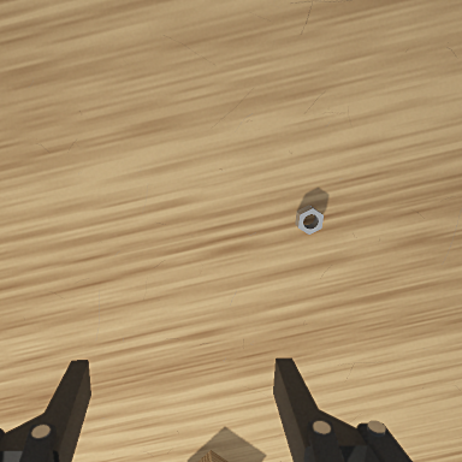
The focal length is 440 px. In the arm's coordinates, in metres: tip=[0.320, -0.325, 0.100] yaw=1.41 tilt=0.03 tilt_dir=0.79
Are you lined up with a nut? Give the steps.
Nut: pixel (314, 224)
Spot straight below the gripper: (178, 231)
Gap right in the picture ≈ 0.092 m
Gap up in the picture ≈ 0.006 m
Picture right, in the arm's axes = (cos(yaw), sin(yaw)) = (cos(1.41), sin(1.41)) = (0.160, 0.987)
Picture up, in the arm's axes = (-sin(yaw), cos(yaw)) = (-0.987, 0.160)
Move = gap right × picture right + gap up × picture up = 0.092 × (0.160, 0.987) + 0.006 × (-0.987, 0.160) = (0.009, 0.092) m
Target = tip + move = (0.320, -0.325) + (0.009, 0.092) = (0.329, -0.233) m
Distance to move = √(0.009² + 0.092²) = 0.092 m
Lined up (within 0.02 m)? 0.092 ≥ 0.02, so no
